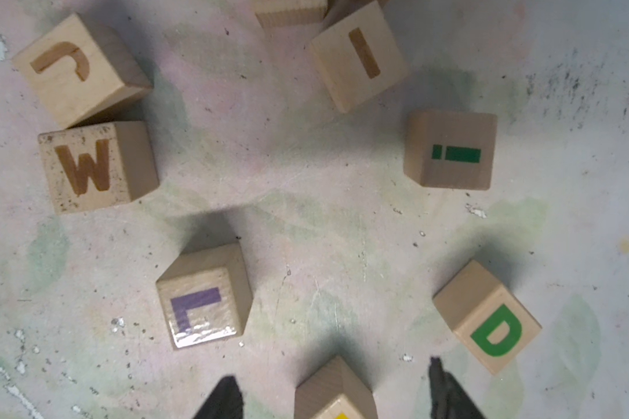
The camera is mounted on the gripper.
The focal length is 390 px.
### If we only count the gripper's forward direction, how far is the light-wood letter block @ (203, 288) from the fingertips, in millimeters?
Close to 59 mm.

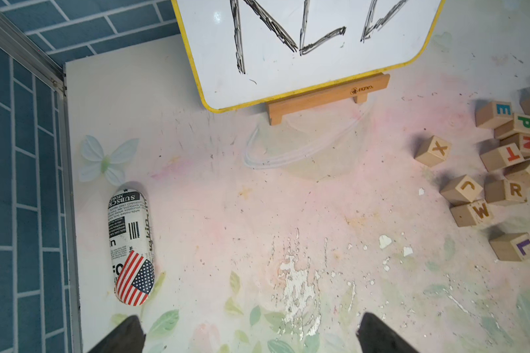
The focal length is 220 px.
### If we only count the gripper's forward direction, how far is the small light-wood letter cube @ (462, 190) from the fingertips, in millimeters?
Close to 229 mm.

